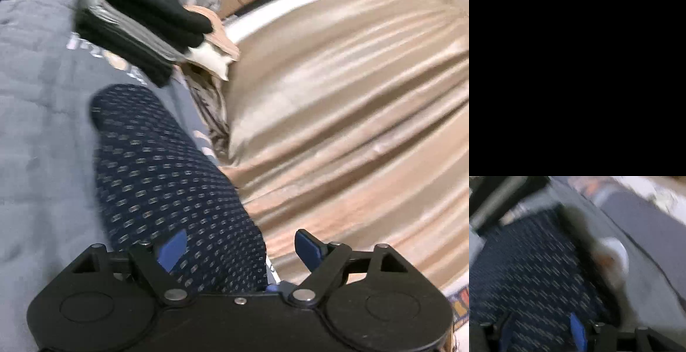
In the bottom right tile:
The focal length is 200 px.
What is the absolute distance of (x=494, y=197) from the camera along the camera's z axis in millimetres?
515

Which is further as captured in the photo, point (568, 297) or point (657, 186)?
point (657, 186)

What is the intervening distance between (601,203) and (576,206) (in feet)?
0.189

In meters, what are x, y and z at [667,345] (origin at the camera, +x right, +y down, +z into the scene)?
(0.040, 0.034, 0.073)

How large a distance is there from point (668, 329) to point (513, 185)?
20.52 inches

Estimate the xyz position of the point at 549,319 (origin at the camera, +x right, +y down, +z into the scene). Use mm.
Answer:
(-27, 55, 192)

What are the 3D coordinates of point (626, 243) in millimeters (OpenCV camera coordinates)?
(57, -24, 225)

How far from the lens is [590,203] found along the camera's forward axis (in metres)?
0.314

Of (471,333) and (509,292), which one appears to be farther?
(509,292)

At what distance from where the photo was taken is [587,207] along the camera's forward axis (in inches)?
12.32

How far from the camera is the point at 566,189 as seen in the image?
40.8cm

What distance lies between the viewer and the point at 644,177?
31.3 cm

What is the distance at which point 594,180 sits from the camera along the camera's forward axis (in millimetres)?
351

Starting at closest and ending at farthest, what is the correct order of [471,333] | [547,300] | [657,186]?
[471,333], [547,300], [657,186]

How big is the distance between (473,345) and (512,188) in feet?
1.733

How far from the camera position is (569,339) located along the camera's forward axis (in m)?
0.182

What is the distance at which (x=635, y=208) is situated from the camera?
24.7cm

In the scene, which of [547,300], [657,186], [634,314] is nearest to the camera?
[634,314]

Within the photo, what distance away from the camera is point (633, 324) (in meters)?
0.169

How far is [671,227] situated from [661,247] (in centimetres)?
2.9

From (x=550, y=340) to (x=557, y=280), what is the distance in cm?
6.3

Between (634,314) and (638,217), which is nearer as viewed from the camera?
(634,314)

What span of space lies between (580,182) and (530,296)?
270mm
